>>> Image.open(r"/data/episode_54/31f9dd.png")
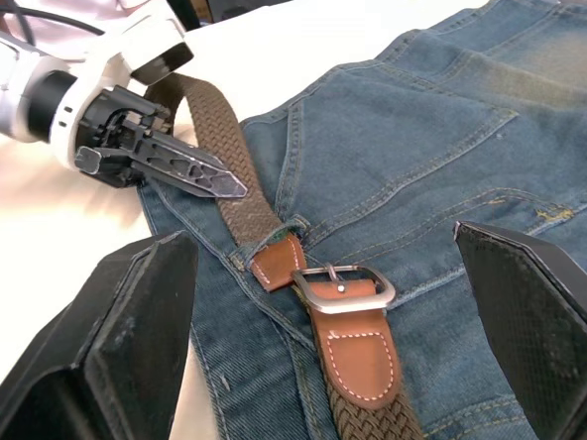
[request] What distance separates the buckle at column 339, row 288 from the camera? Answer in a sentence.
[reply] The camera is 174 millimetres from the buckle at column 339, row 288.
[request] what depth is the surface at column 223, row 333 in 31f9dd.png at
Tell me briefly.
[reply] About 184 millimetres.
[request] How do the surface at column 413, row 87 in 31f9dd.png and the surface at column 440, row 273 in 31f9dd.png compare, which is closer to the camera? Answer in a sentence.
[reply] Pretty sure it's the surface at column 440, row 273 in 31f9dd.png.
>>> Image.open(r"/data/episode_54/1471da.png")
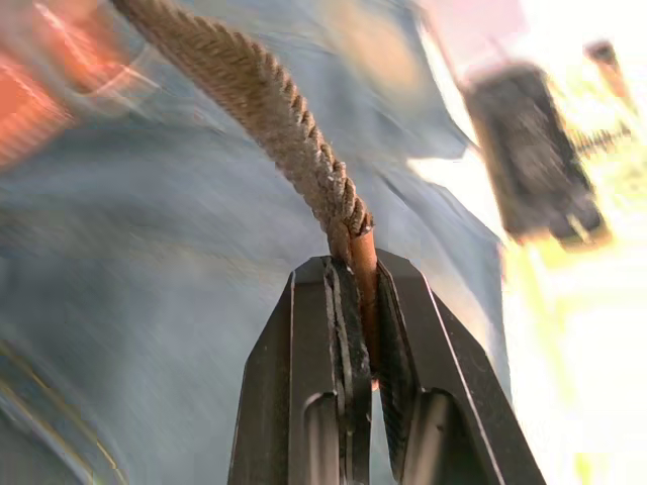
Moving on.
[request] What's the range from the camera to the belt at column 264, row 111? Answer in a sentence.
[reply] That's 86 millimetres.
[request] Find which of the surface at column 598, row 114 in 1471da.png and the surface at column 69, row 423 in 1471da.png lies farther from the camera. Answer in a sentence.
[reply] The surface at column 598, row 114 in 1471da.png is further away.
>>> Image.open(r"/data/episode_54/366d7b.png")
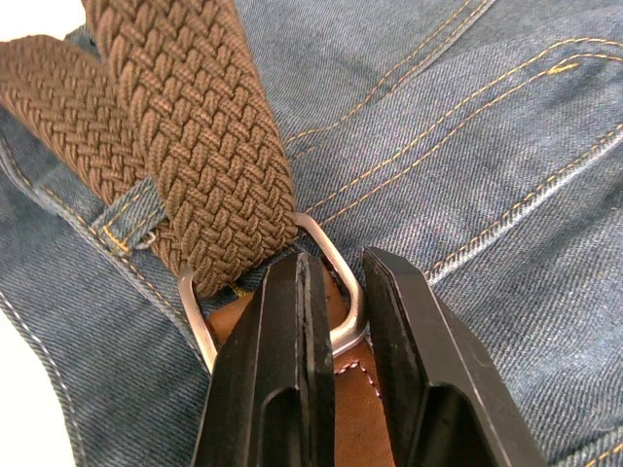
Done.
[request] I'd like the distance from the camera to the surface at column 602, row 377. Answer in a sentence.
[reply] It's roughly 93 millimetres from the lens.
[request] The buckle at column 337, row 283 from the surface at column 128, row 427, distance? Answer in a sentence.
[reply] My estimate is 66 millimetres.
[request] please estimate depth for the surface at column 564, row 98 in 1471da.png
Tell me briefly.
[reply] 530 millimetres, roughly.
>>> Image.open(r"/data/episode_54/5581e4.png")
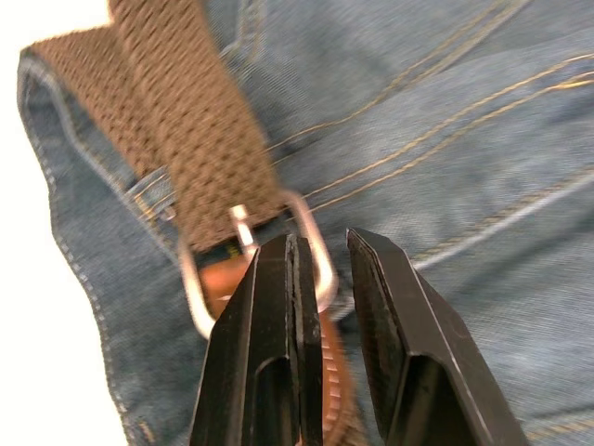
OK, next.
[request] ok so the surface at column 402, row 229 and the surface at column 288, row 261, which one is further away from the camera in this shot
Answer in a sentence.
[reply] The surface at column 402, row 229 is farther.
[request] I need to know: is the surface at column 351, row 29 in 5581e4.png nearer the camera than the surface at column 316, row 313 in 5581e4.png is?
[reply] No.
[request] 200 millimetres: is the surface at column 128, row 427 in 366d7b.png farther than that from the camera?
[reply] No.
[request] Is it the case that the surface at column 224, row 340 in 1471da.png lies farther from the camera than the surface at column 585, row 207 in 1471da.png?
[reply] No.
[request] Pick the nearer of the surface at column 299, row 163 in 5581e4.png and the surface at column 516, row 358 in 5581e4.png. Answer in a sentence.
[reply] The surface at column 516, row 358 in 5581e4.png is closer.
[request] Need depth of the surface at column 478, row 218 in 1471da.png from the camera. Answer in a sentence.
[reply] I'd say 458 millimetres.
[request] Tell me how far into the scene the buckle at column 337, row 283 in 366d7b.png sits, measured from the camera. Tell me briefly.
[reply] Approximately 98 millimetres.
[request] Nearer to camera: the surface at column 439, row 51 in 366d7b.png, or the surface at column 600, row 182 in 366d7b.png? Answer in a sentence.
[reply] The surface at column 600, row 182 in 366d7b.png is nearer the lens.
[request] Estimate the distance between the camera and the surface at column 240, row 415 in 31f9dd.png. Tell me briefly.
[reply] Roughly 155 millimetres.
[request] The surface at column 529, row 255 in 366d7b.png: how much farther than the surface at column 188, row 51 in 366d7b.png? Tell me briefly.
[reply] Around 33 millimetres deeper.
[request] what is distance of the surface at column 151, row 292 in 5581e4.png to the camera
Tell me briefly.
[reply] 135 millimetres from the camera.
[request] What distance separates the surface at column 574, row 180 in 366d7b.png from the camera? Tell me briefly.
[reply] Approximately 116 millimetres.
